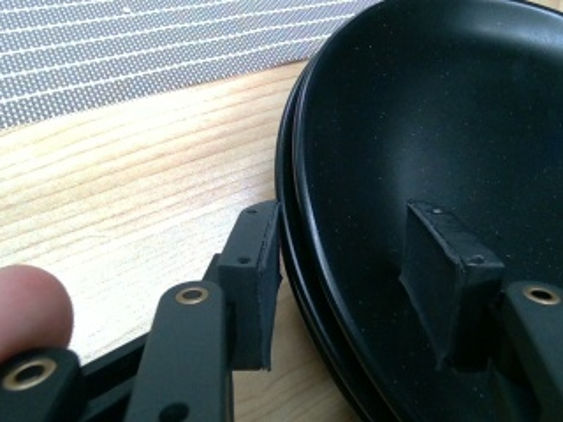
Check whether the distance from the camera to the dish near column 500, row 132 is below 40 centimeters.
yes
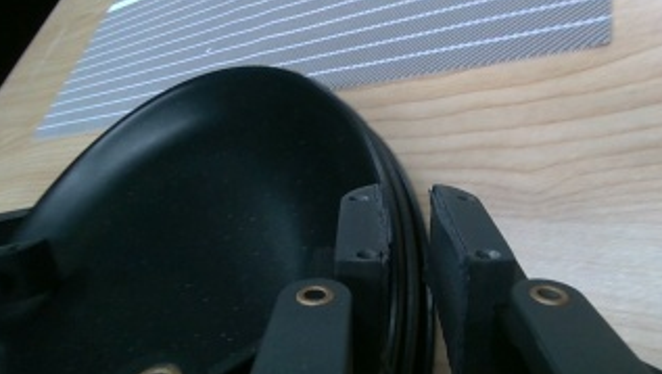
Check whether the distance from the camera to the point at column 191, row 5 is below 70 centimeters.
yes
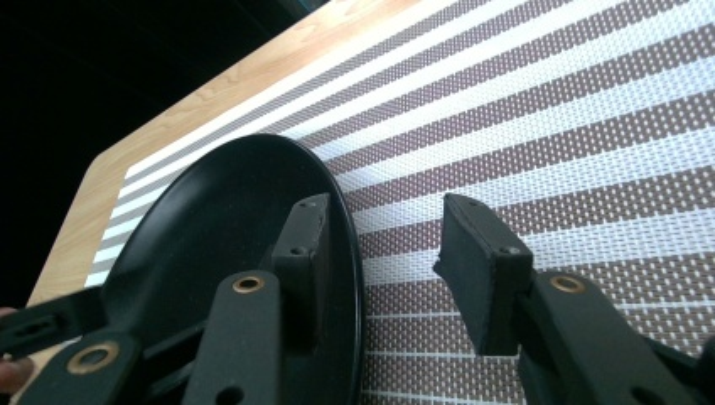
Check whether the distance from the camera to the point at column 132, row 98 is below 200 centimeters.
yes
